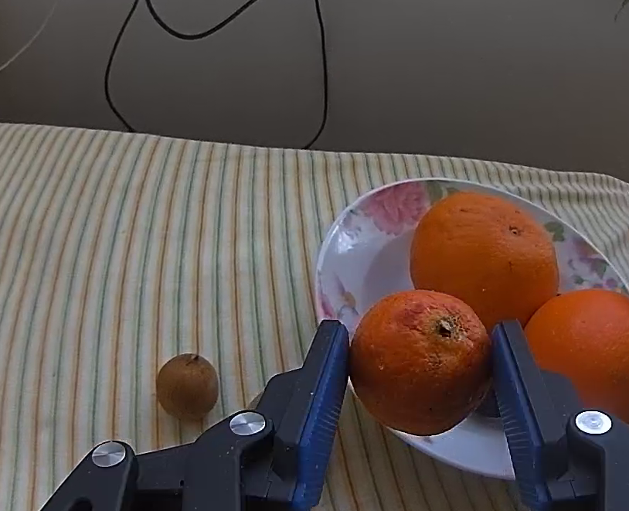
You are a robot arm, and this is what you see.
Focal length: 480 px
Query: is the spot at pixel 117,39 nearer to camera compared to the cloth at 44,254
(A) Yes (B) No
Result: (B) No
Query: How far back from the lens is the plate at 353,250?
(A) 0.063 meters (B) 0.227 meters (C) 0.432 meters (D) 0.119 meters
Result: (B) 0.227 meters
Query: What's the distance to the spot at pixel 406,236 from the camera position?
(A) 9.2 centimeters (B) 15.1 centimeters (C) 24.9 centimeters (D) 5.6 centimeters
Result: (C) 24.9 centimeters
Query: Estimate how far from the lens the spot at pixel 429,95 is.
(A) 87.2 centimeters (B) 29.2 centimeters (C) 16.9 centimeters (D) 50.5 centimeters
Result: (D) 50.5 centimeters
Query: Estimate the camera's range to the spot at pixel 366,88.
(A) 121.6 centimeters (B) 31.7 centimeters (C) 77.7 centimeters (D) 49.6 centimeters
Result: (D) 49.6 centimeters
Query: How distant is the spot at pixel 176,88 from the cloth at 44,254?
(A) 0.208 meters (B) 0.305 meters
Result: (B) 0.305 meters
